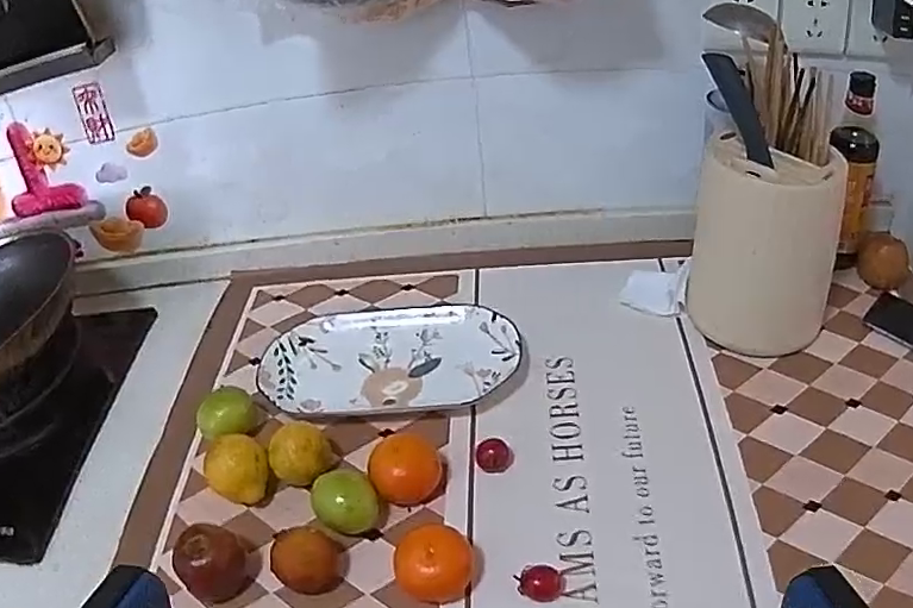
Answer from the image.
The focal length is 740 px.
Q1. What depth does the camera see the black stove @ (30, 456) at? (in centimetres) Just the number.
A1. 72.0

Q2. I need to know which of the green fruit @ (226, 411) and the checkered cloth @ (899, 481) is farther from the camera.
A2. green fruit

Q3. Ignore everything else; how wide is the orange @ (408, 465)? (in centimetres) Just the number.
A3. 6.4

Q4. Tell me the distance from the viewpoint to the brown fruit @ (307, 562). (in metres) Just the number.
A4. 0.555

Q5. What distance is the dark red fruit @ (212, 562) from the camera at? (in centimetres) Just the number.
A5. 55.4

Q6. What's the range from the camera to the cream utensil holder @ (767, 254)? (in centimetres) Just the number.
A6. 66.0

